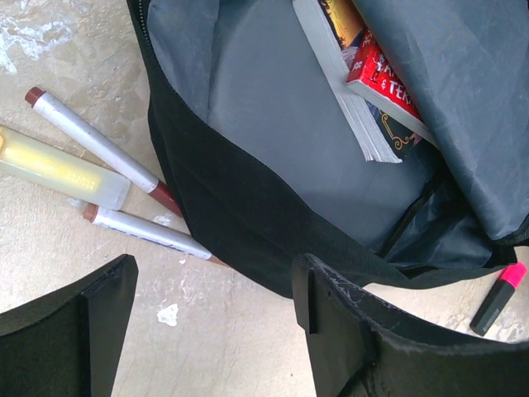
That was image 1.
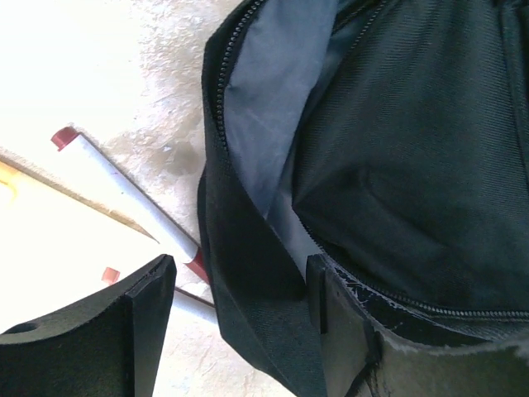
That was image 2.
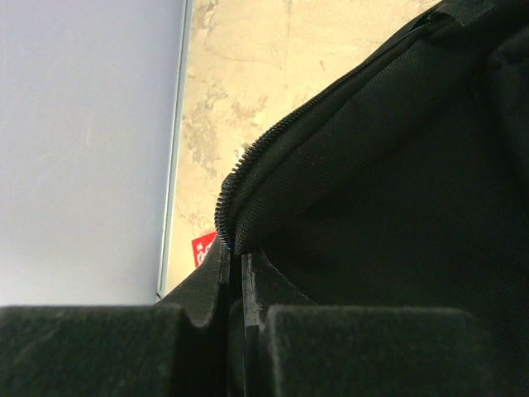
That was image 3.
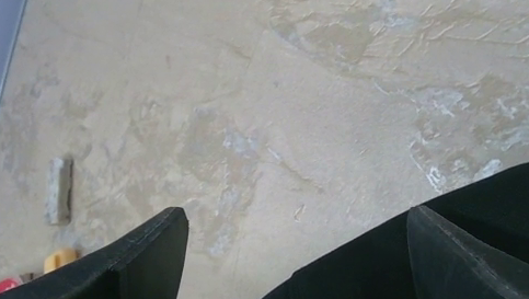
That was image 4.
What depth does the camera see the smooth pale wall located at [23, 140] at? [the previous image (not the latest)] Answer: 52.1 cm.
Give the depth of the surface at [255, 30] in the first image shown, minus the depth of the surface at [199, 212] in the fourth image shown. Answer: -3.9 cm.
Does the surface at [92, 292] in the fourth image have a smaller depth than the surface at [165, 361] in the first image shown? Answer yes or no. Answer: Yes.
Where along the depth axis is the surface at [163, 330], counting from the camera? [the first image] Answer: 26.0 cm.
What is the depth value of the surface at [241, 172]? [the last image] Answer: 27.0 cm.
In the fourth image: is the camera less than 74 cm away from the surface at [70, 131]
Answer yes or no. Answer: Yes.
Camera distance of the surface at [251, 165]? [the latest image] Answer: 26.6 cm.
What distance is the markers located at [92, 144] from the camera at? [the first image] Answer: 21.6 cm.
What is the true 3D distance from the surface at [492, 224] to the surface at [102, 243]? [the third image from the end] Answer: 21.7 cm.
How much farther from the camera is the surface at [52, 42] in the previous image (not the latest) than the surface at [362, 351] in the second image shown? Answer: 43.4 cm.
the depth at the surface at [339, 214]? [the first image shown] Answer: 31.0 cm.
